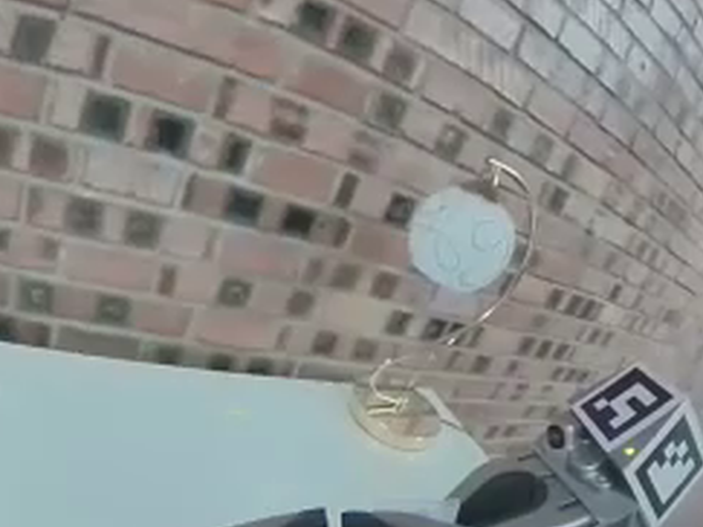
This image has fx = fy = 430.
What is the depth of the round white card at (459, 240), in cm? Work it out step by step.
Actual span ≈ 11.6 cm
Edge pixels: (439, 282), (482, 197)
Span in pixels = √((482 - 439)² + (282 - 197)²) = 95 px
Distance from the camera = focal length · actual span / span in pixels = 430 · 11.6 / 95 = 52.5 cm
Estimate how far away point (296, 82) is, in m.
0.49
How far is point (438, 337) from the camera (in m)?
0.79
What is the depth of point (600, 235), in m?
0.84
